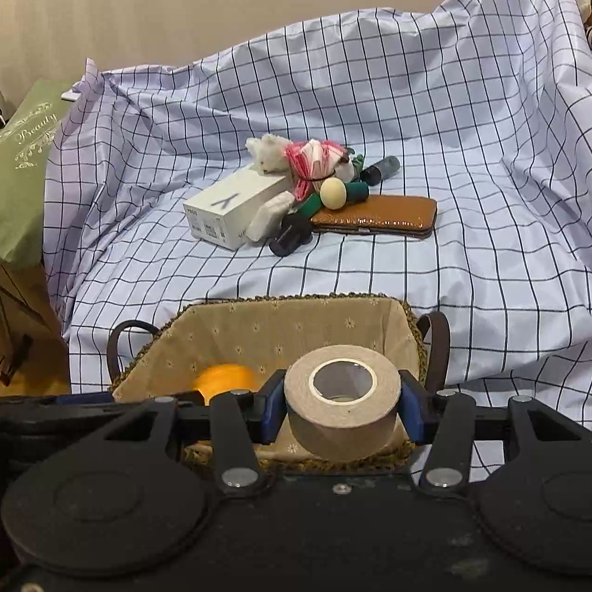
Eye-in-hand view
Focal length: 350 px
Against the beige tape roll, is the orange textured case @ (409, 215) down or up in the picture? Format: JSON
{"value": "up"}
In terms of distance from the camera, is the beige tape roll closer or farther than the orange textured case @ (409, 215)? Format: JSON
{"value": "closer"}
Is the beige tape roll narrower than 5.7 cm or not? Format: JSON
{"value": true}
In which horizontal direction must the orange textured case @ (409, 215) be translated to be centred in the frame? Format: JSON
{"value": "left"}
